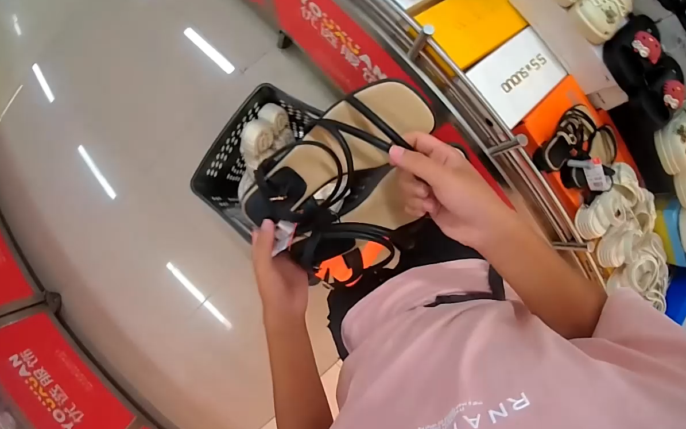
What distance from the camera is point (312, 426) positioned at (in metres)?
0.411

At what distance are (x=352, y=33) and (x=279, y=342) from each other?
0.801 metres

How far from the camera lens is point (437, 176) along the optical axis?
308 millimetres

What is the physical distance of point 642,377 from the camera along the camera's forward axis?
152mm

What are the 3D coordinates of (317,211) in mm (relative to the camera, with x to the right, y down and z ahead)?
(-29, -3, 405)

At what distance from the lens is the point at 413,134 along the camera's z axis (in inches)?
13.65

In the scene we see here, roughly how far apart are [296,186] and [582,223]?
0.644 meters

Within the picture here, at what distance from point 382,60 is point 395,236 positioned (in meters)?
0.464

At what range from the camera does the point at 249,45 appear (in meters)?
1.640

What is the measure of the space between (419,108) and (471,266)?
32.2 cm

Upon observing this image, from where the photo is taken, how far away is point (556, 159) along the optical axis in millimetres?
616

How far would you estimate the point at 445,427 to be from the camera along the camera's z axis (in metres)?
0.215

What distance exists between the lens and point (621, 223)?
0.598 m

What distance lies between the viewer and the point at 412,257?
85.9cm

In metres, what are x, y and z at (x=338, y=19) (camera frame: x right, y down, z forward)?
(-0.018, -0.542, 0.877)

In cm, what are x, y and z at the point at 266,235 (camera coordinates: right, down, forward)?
(-8.8, 2.4, 40.0)
